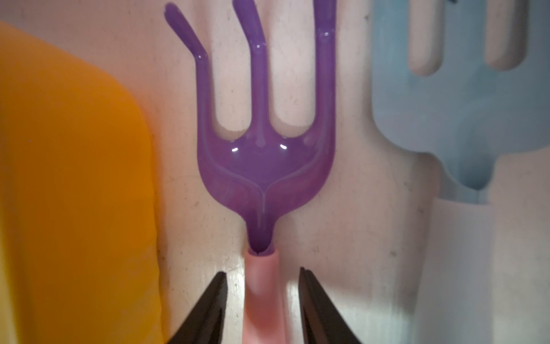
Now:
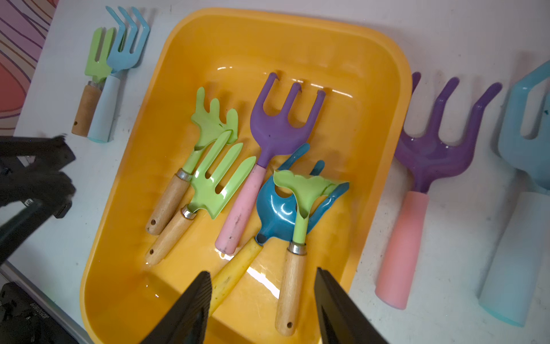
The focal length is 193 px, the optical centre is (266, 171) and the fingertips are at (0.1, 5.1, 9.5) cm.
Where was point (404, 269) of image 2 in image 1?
out of view
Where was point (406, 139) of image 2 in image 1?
[221, 149]
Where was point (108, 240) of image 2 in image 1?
out of view
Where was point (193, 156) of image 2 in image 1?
out of view
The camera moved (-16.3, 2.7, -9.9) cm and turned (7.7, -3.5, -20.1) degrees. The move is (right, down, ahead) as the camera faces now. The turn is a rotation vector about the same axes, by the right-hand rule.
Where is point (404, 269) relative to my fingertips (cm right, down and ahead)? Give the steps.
Match in image 1: out of view, so can't triangulate
Depth: about 18.0 cm
Right of the camera: about 12.9 cm
Down from the camera: about 8.5 cm
From the fingertips = (right, down, depth) - fingertips = (12.9, 8.5, 18.0) - (0.1, 5.1, 9.5) = (12.8, 3.4, 8.5) cm
Would the fingertips close on that exact spot? no
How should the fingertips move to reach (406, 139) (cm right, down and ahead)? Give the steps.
Match in image 1: (221, 149)
Lens distortion: small
Corrected for the turn = (221, 149) rotated by (-7.7, 3.5, 20.1) degrees = (239, 163)
Shift in x = 239 - 406 = -167 px
Pixels from centre = 239 - 266 = -27 px
Depth = (focal length * move right - pixels from centre * move ahead) / shift = (193 * (-16.3) - (-27) * (-9.9)) / (-167) = (-3145.9 - 267.3) / (-167) = -3413.2 / (-167) = 20.4 cm
Right of the camera: about 14.8 cm
Down from the camera: about -3.2 cm
From the fingertips = (right, down, depth) - fingertips = (14.8, -3.2, 20.4) - (0.1, 5.1, 9.5) = (14.7, -8.3, 10.9) cm
Would the fingertips close on that exact spot? no
